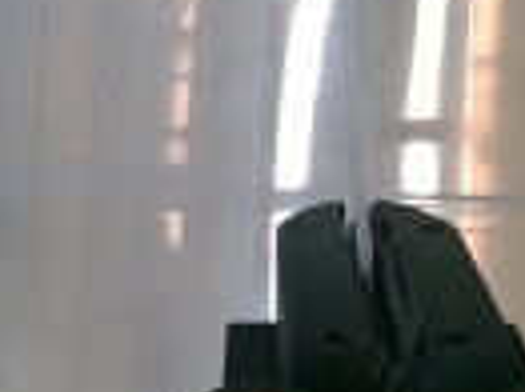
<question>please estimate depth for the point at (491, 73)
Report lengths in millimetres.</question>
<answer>approximately 284mm</answer>
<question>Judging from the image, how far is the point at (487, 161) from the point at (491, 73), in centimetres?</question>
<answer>approximately 2.9cm</answer>
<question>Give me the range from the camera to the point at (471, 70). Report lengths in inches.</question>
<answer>approximately 11.2in</answer>
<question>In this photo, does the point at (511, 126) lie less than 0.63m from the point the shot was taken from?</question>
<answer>yes</answer>
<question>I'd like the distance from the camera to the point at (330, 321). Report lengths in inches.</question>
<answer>approximately 3.4in</answer>
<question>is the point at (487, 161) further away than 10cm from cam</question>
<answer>yes</answer>
